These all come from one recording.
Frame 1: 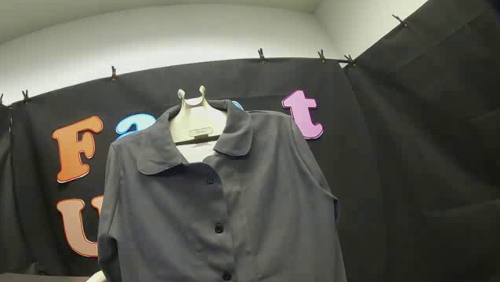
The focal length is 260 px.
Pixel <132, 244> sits 15 inches from the camera.
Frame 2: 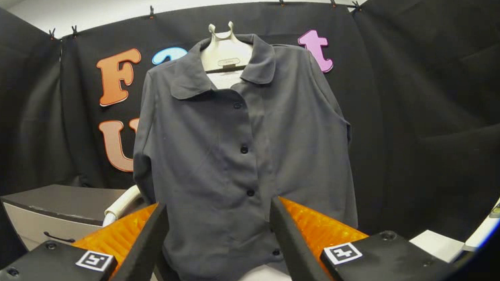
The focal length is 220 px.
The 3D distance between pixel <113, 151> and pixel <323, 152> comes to 44 inches.
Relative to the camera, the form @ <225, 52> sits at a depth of 19 inches.
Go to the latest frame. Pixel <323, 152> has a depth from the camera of 17 inches.
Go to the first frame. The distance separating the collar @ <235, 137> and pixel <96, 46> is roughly 75 inches.
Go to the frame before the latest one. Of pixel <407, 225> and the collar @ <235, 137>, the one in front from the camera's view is the collar @ <235, 137>.
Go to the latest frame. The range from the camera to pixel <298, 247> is 4 inches.
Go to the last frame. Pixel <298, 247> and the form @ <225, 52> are 20 inches apart.
